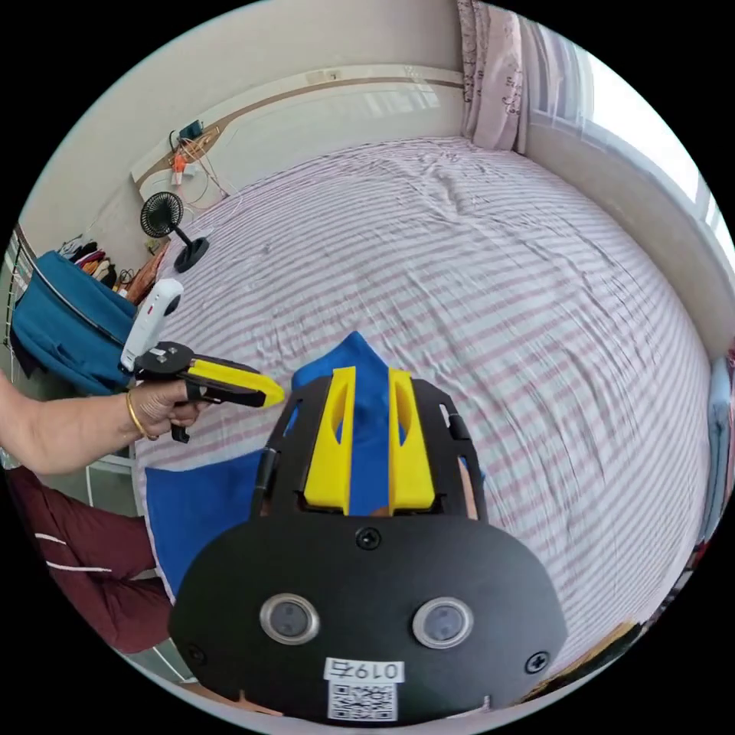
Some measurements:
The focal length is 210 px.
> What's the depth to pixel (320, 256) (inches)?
15.9 in
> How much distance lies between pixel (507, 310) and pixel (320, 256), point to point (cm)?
37.1 cm
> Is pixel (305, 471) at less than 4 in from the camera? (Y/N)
Y
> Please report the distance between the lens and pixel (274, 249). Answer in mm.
447 mm
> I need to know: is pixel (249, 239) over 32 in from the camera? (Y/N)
N
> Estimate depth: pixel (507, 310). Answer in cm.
29.4 cm
